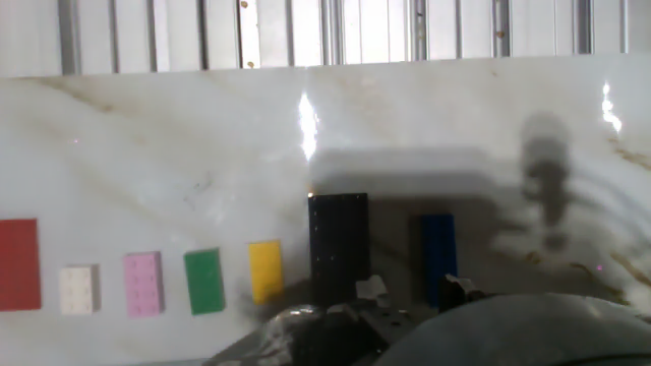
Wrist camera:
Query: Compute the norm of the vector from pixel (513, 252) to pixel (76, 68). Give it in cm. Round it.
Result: 25
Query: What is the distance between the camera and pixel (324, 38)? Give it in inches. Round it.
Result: 10
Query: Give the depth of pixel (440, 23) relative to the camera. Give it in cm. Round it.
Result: 25
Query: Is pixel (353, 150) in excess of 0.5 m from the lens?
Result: No.
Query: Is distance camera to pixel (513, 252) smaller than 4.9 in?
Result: No.
